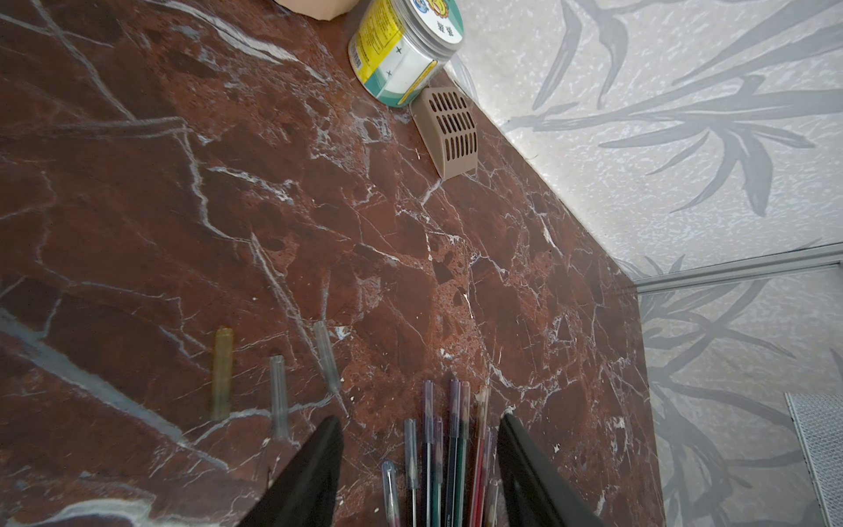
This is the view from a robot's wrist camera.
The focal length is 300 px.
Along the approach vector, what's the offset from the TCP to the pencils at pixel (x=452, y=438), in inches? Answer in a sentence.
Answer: For the fingertips to be even with the pencils at pixel (x=452, y=438), the arm must advance 4.3in.
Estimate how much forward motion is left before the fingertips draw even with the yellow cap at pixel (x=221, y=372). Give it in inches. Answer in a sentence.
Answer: The along-axis distance from the fingertips to the yellow cap at pixel (x=221, y=372) works out to 2.6in.
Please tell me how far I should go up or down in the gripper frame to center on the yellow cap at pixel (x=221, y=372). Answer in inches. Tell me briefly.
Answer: It's 1.8in down.
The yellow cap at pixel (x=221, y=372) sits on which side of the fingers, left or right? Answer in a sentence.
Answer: The lateral correction needed for the yellow cap at pixel (x=221, y=372) is to the left.
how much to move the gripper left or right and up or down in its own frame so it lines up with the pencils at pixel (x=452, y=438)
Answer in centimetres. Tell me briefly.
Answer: You'd move 3.1cm right and 16.6cm down.
